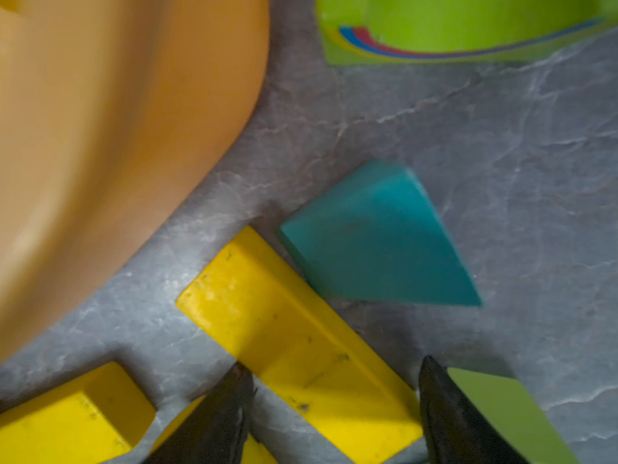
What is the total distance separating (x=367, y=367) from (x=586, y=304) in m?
0.081

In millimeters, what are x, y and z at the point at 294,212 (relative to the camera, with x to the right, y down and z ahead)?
(-4, -6, 87)

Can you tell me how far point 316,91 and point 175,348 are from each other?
4.07 inches

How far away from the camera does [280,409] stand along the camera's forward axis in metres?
0.113

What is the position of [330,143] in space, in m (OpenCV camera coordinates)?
(0.007, -0.026, 0.079)

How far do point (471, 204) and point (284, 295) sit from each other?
65mm

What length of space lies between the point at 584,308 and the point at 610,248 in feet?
0.071

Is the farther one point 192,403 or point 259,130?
point 192,403

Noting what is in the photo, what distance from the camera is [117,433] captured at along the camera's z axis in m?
0.105

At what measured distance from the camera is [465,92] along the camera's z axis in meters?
0.071

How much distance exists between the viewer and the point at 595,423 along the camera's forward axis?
0.318 ft

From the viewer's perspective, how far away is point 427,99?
73mm

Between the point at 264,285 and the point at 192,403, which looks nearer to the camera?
the point at 264,285

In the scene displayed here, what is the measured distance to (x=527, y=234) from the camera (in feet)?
0.262

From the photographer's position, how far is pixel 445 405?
0.251ft

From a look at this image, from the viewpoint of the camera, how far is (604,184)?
72 millimetres

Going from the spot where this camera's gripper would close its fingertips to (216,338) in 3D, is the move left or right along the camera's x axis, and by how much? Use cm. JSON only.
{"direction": "left", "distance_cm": 3.9}

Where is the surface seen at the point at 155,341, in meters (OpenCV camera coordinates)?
(-0.059, 0.040, 0.109)

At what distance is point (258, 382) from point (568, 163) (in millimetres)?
131

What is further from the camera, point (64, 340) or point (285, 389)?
point (64, 340)

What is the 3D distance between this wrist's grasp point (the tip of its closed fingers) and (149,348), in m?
0.074

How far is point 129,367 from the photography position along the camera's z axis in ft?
0.376

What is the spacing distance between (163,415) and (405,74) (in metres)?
0.154

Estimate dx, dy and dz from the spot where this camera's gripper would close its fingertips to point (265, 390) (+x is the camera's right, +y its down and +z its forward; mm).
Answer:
(-27, 12, 15)

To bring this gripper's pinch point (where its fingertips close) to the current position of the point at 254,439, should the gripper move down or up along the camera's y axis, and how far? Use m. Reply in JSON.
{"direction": "down", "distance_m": 0.034}
